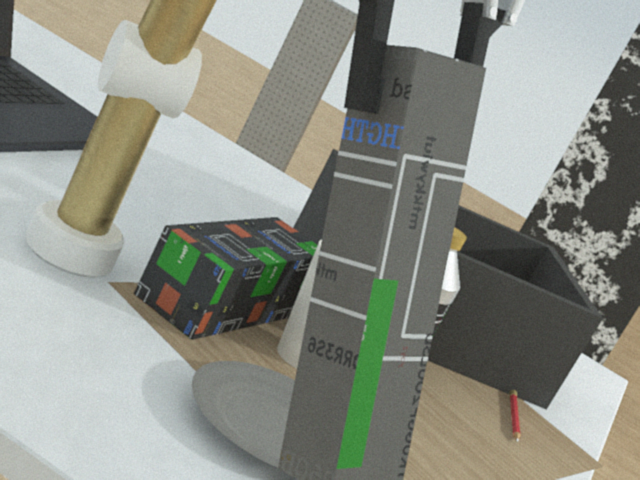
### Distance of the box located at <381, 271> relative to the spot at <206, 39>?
Somewhere around 18.2 feet.

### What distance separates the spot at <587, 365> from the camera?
Somewhere near 4.7 feet.

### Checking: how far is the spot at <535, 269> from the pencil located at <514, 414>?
Looks like 0.9 feet.

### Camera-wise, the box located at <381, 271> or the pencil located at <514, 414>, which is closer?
The box is in front.

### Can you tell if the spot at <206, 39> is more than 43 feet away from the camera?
nope

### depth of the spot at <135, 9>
About 18.9 feet.

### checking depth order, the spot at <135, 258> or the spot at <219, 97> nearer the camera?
The spot at <135, 258>, I think.

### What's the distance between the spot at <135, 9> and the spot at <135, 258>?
About 15.9 feet apart.

